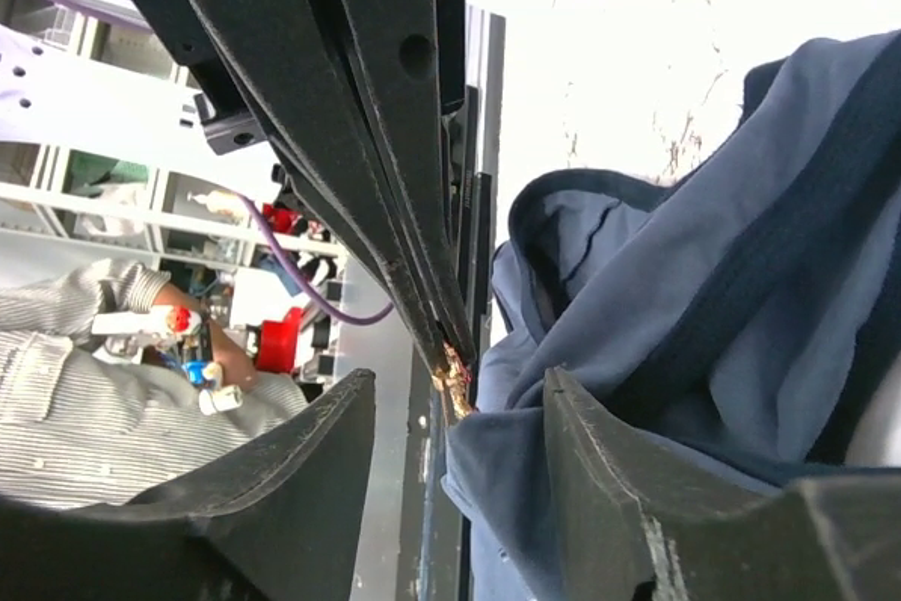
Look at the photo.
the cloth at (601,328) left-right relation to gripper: right
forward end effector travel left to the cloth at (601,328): 15 mm
